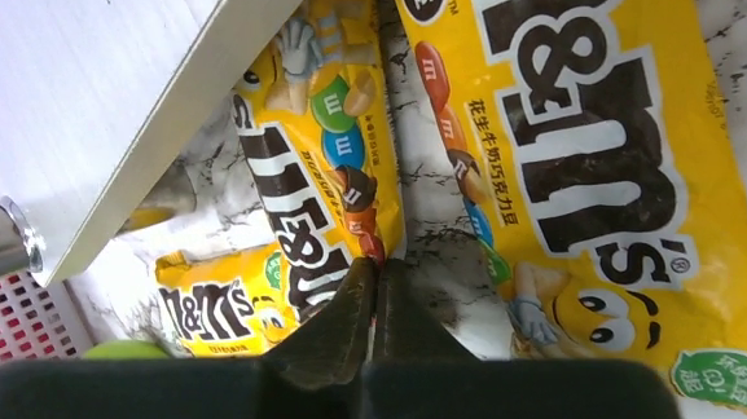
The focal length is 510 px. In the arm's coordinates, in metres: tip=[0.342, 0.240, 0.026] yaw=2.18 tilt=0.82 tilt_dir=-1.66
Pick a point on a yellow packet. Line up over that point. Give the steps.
Yellow packet: at (546, 8)
Where the gripper would land: (408, 257)
Error right in the picture ≈ 0.050 m
Error up in the picture ≈ 0.072 m
Picture right, in the arm's axes = (cos(yaw), sin(yaw)) = (cos(2.18), sin(2.18)) = (-0.572, 0.820)
Picture up, in the arm's axes = (-sin(yaw), cos(yaw)) = (-0.820, -0.572)
Move = error right × picture right + error up × picture up = 0.050 × (-0.572, 0.820) + 0.072 × (-0.820, -0.572) = (-0.088, 0.000) m
New position = tip + move = (0.342, 0.240) + (-0.088, 0.000) = (0.254, 0.240) m
Length of the move = √((-0.088)² + 0.000²) = 0.088 m
Lined up already (within 0.02 m)? 0.088 ≥ 0.02, so no
